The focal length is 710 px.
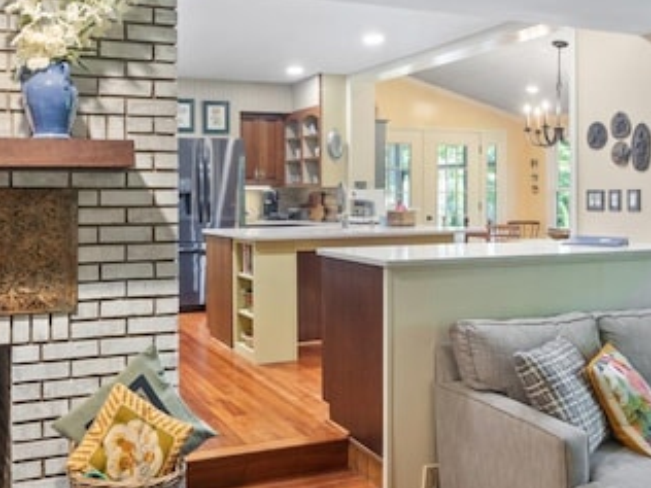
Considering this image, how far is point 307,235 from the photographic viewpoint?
485cm

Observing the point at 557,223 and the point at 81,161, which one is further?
the point at 557,223

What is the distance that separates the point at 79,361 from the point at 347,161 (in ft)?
16.6

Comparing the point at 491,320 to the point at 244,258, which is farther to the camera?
the point at 244,258

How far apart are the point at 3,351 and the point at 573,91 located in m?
3.55

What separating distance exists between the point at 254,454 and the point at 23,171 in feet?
5.19

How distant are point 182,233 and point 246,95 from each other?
2.08 m

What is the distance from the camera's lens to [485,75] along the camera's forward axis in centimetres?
864

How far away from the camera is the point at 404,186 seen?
9.27 metres

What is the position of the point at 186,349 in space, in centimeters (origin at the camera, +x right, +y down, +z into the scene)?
(-101, 75, 513)

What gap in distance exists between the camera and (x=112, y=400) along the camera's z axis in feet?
7.44

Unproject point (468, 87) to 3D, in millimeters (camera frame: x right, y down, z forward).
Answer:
(1799, -2017, 9216)

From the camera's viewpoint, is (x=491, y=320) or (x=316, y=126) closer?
(x=491, y=320)

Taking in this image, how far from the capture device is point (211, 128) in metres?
7.44

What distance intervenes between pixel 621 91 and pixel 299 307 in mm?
2490

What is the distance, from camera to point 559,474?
100.0 inches

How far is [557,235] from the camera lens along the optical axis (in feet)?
17.4

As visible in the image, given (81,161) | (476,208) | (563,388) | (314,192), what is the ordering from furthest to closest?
1. (476,208)
2. (314,192)
3. (563,388)
4. (81,161)

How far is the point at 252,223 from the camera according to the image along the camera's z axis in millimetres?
7374

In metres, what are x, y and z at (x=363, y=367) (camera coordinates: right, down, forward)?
(0.16, 0.54, 3.28)

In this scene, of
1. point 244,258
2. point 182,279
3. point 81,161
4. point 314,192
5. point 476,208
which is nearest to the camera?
point 81,161

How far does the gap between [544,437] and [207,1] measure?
3.02 m

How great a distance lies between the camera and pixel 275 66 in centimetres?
667
